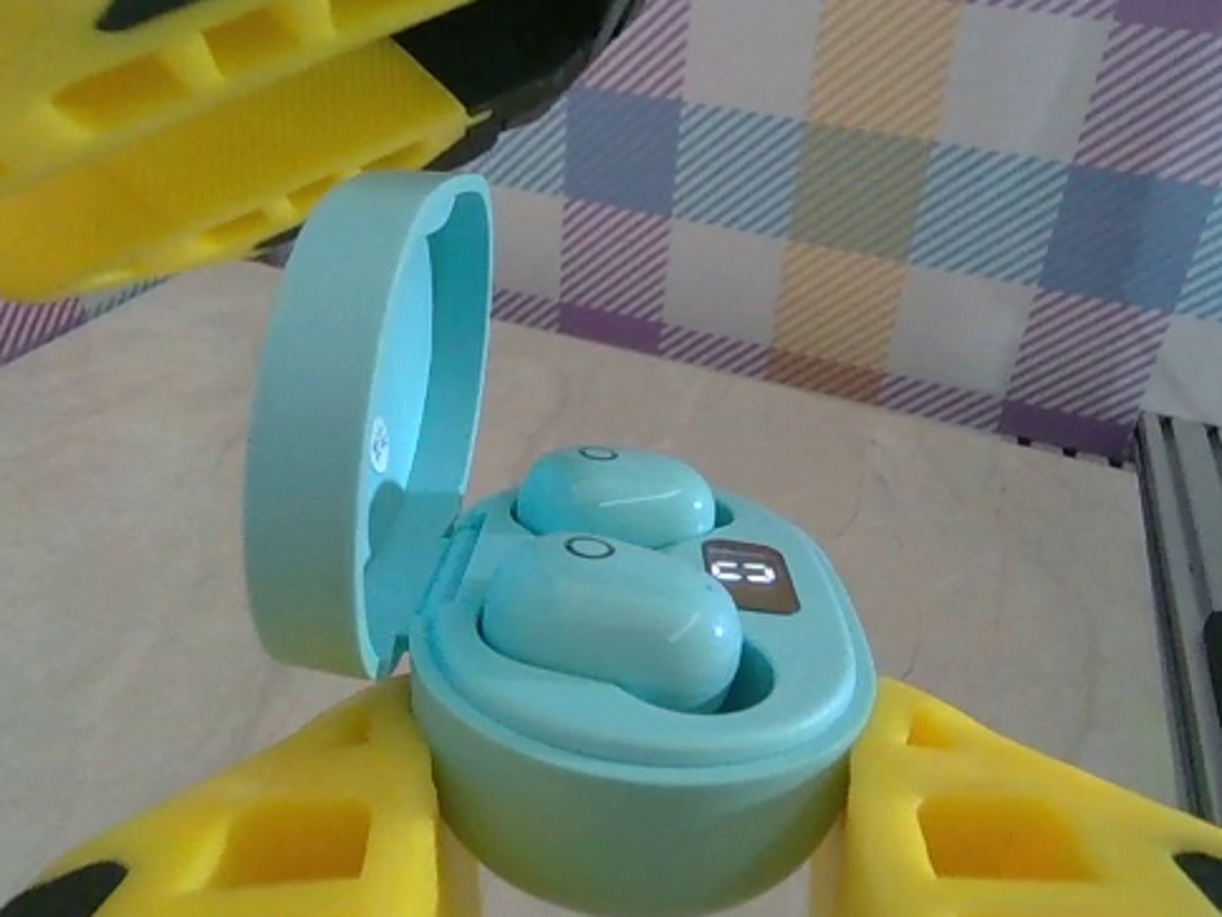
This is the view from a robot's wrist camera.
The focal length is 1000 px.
### What's the z-distance of the light-blue charging case from the camera? Round it.
roughly 3 inches

### Say the depth of the earbud @ (592, 607). Round it.
roughly 3 inches

